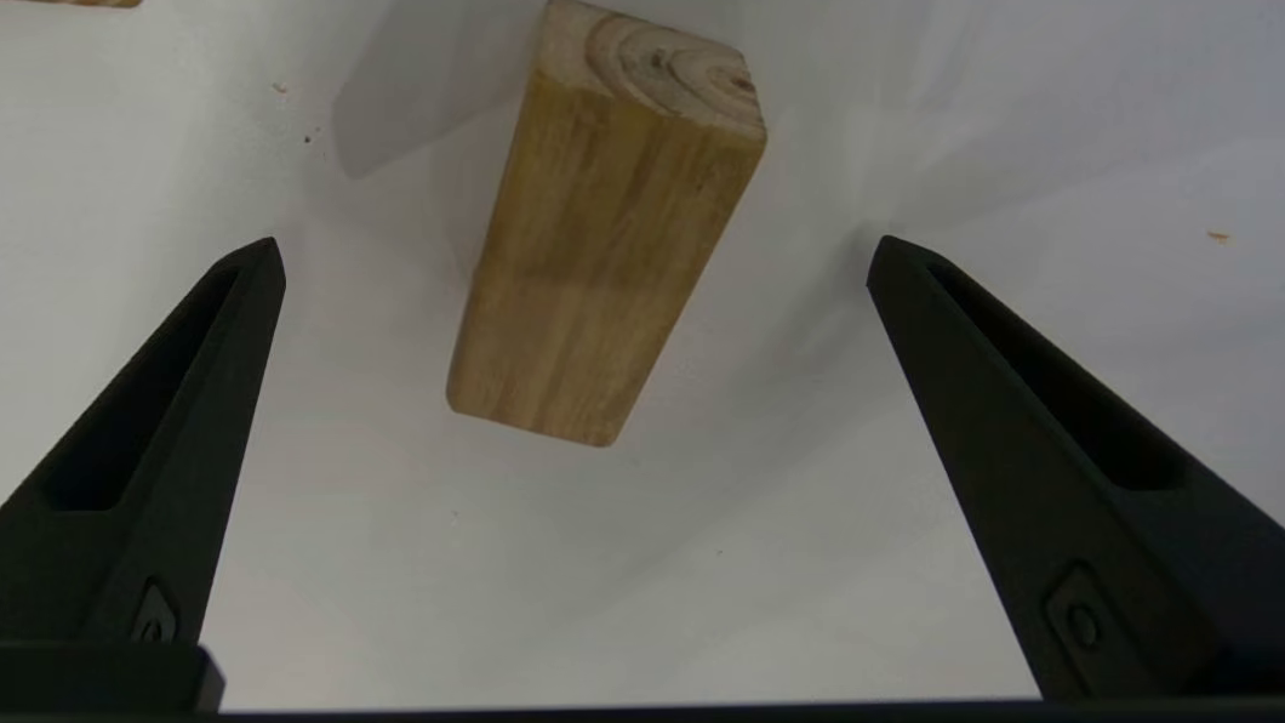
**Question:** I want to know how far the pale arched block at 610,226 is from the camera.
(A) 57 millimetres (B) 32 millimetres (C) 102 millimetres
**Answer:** C

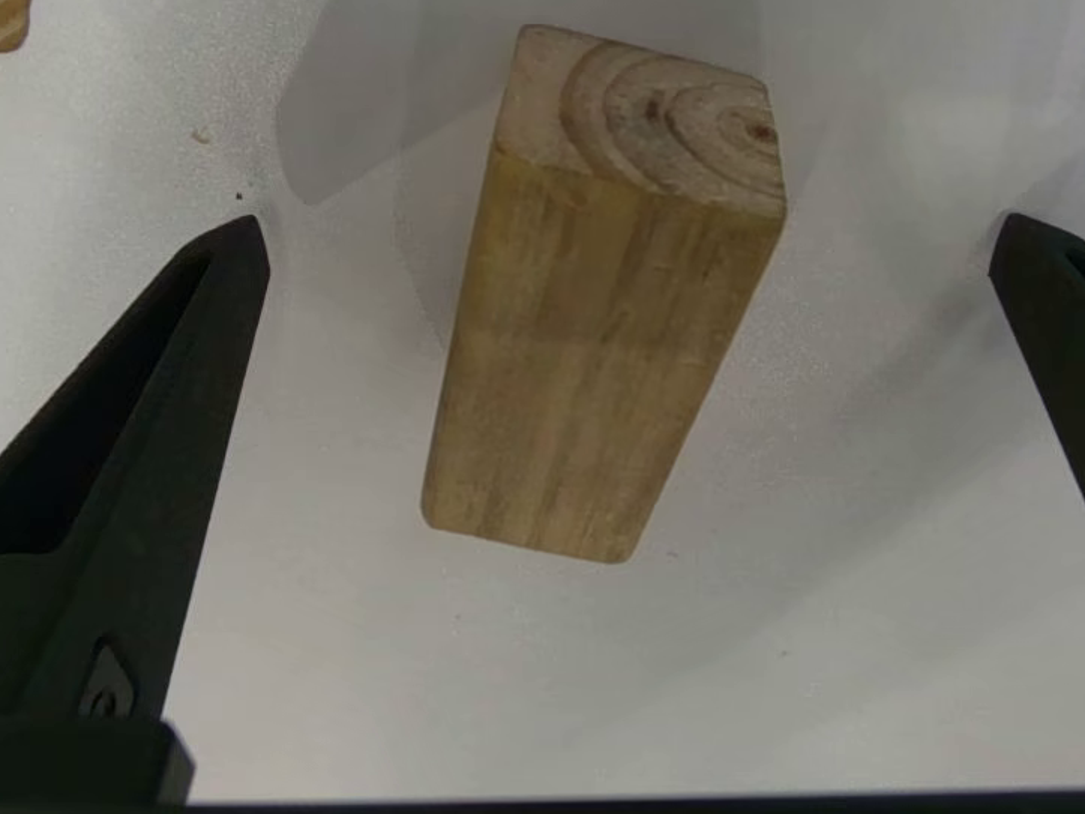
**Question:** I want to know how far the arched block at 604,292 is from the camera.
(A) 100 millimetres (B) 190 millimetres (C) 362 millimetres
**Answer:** A

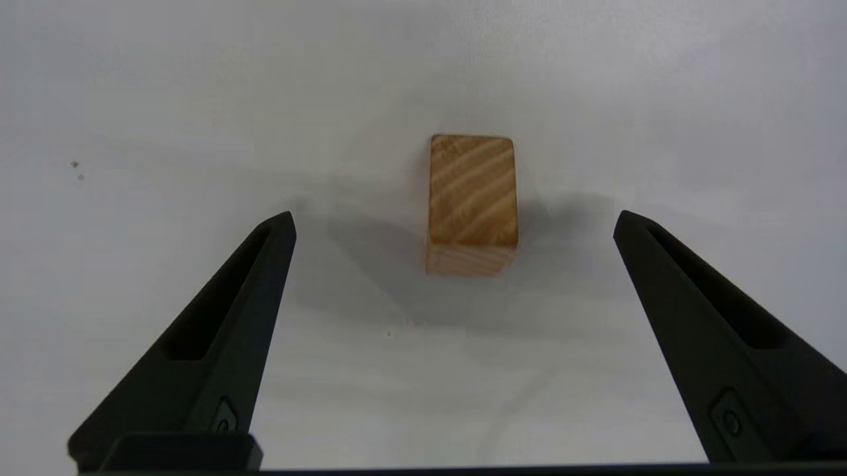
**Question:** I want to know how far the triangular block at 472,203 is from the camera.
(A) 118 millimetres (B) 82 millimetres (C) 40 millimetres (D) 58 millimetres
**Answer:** A

